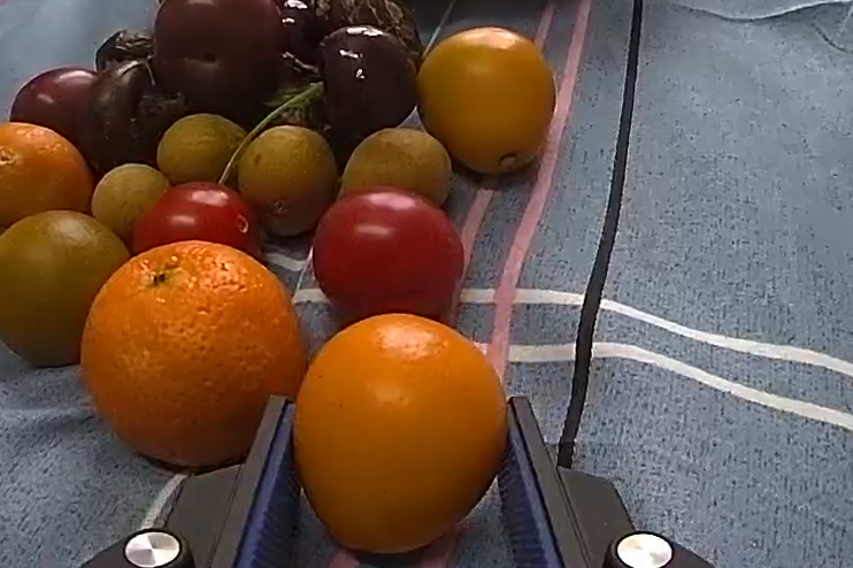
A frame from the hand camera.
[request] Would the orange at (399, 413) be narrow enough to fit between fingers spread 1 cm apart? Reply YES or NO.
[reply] NO.
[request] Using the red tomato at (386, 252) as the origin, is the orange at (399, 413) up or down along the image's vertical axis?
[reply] Down.
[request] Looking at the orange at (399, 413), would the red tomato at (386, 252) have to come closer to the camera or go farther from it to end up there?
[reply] Closer.
